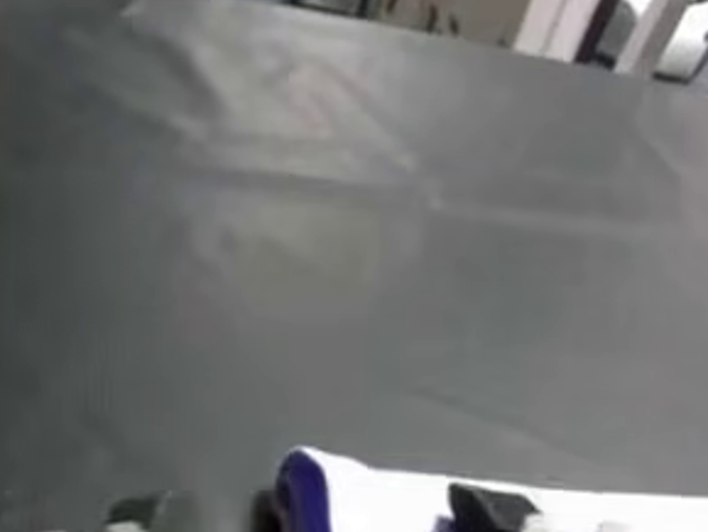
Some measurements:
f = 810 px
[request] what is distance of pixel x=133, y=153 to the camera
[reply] around 349 millimetres
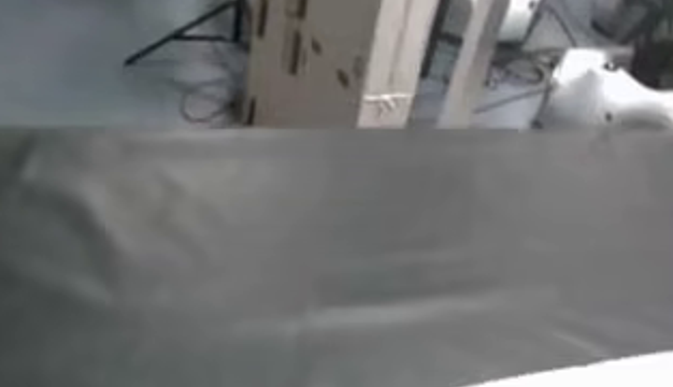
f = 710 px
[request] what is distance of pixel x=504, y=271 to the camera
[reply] around 444 millimetres
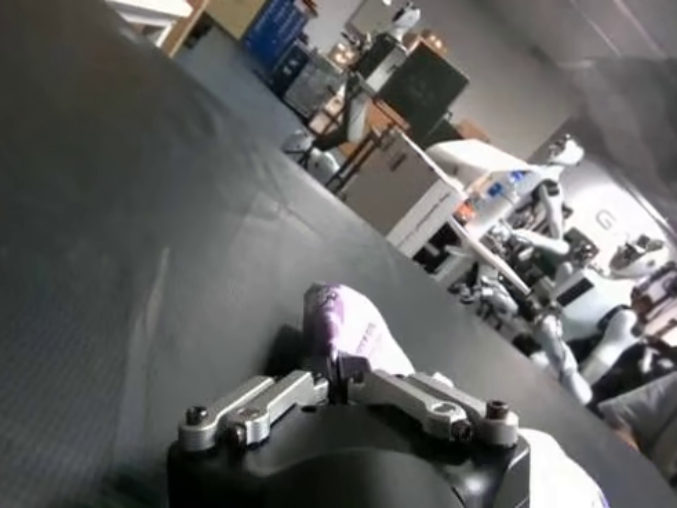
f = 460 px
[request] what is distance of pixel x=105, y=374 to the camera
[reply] around 159 millimetres
